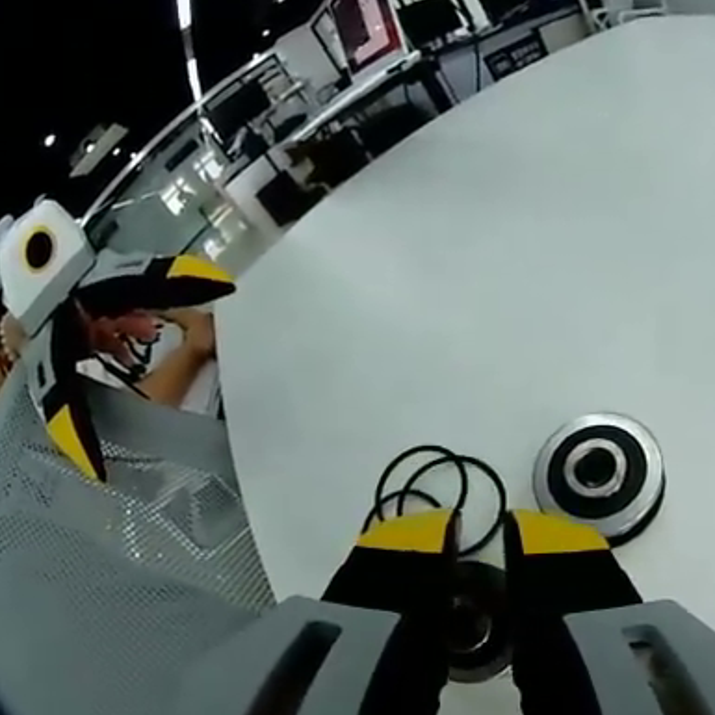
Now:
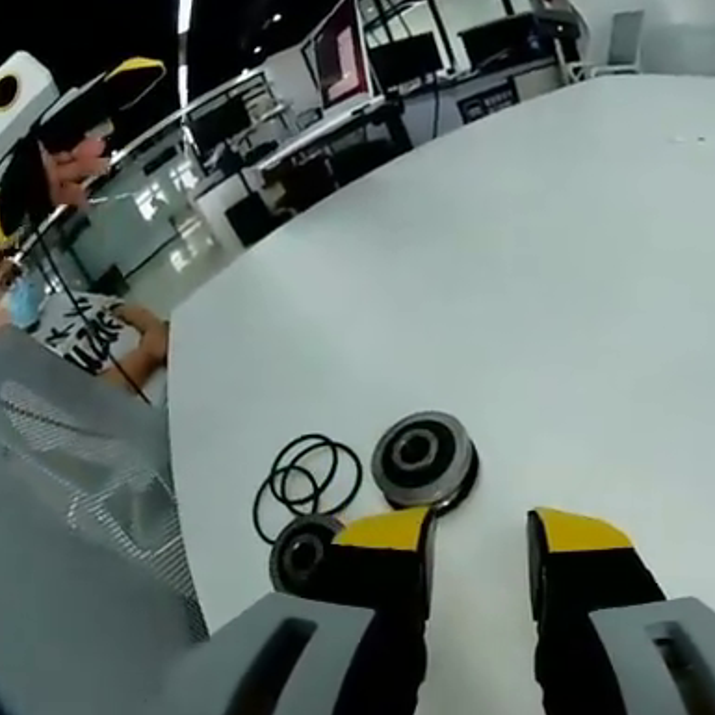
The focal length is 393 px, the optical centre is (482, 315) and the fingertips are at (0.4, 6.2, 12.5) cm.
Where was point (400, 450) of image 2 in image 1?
[574, 468]
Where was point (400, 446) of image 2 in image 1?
[573, 462]
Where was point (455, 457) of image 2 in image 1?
[647, 480]
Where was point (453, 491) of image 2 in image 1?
[637, 518]
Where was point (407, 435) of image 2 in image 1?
[582, 447]
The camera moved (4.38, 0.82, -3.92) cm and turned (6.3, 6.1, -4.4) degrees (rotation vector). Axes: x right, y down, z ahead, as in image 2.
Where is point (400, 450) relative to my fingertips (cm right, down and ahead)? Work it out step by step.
In image 1: (574, 468)
Lens distortion: small
With the camera's turn undone = (574, 468) rotated by (-6.3, -6.1, 4.4) degrees = (520, 522)
Parallax in x = 520 - 400 = 120 px
Pixels from centre = 520 - 482 = 38 px
Depth = (focal length * move right - pixels from centre * move ahead) / parallax = (393 * 4.38 - 38 * (-3.92)) / 120 = (1721.34 - (-148.96)) / 120 = 1870.3 / 120 = 15.6 cm
Right of the camera: about -3.5 cm
Down from the camera: about 5.7 cm
Offset = (right, down, depth) - fingertips = (-3.5, 5.7, 15.6) - (0.4, 6.2, 12.5) = (-3.9, -0.5, 3.1) cm
Between the fingers? no
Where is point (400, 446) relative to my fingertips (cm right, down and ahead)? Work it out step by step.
In image 1: (573, 462)
Lens distortion: too large to triangulate
Estimated depth: about 14.9 cm
Right of the camera: about -3.3 cm
Down from the camera: about 5.2 cm
Offset = (right, down, depth) - fingertips = (-3.3, 5.2, 14.9) - (0.4, 6.2, 12.5) = (-3.7, -1.0, 2.4) cm
Between the fingers? no
